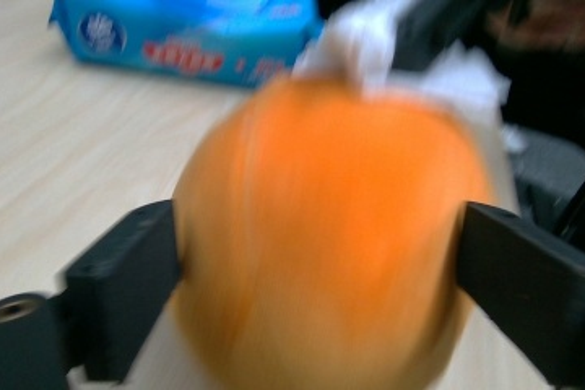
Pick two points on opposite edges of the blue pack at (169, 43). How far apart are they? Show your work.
Actual span ≈ 18.4 cm
Edges: (67, 43), (306, 43)
Span in pixels = 306 - 67 = 239 px
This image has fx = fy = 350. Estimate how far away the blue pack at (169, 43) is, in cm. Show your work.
Distance = focal length · actual span / span in pixels = 350 · 18.4 / 239 = 26.9 cm
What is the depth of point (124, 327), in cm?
6.6
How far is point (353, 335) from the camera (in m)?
0.077
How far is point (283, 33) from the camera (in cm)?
26.2
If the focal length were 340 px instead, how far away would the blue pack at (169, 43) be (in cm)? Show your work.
Distance = focal length · actual span / span in pixels = 340 · 18.4 / 239 = 26.2 cm
